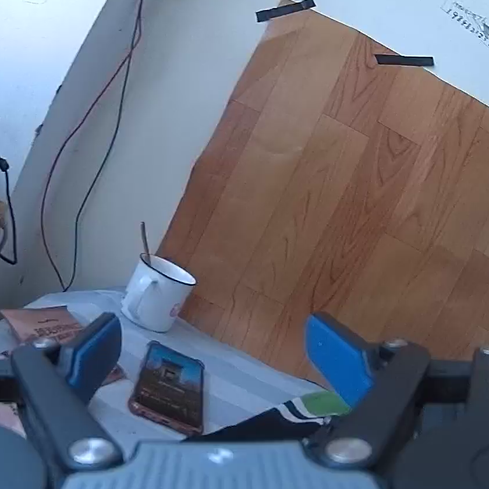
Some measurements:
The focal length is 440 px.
Q1. width of the white enamel mug less than 20 centimeters? Return JSON.
A1. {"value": true}

Q2. Horizontally speaking, does the phone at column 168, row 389 need to move left or right to be in the middle of the image? Return JSON.
A2. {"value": "right"}

Q3. Should the phone go down or up in the frame in order to reach the white enamel mug? Return JSON.
A3. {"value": "up"}

Q4. Does the white enamel mug need moving right or left to be centred horizontally in the frame? Return JSON.
A4. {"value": "right"}

